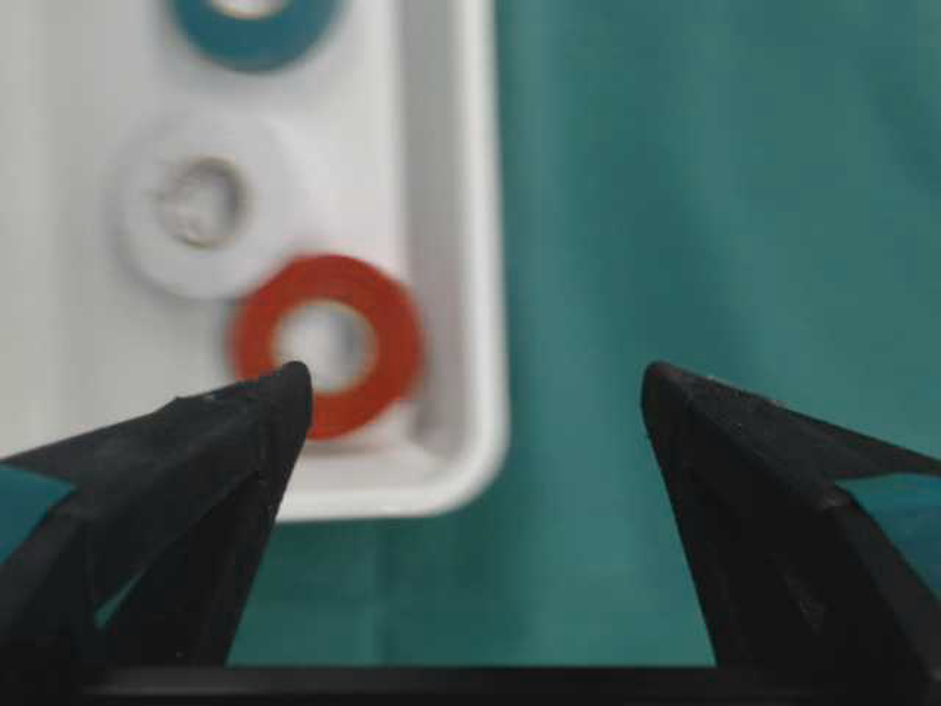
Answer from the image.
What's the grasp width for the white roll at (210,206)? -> About 7.7 centimetres
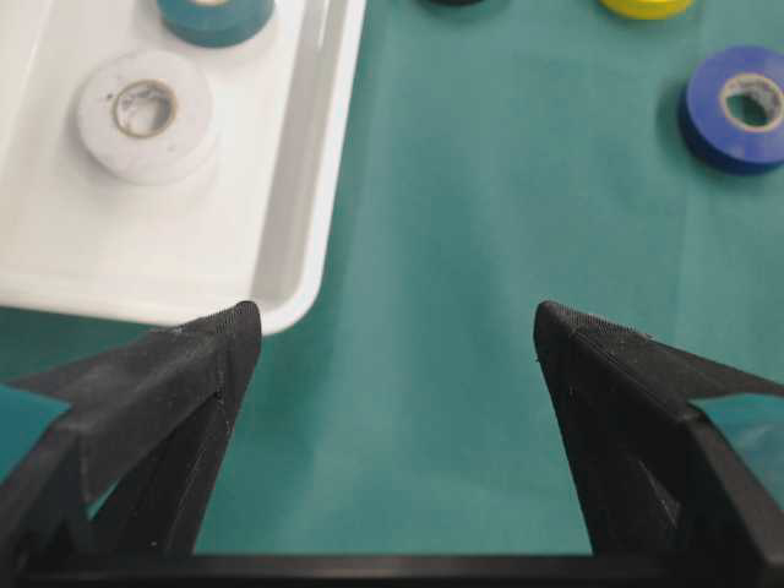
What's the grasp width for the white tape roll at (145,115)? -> About 7.6 centimetres
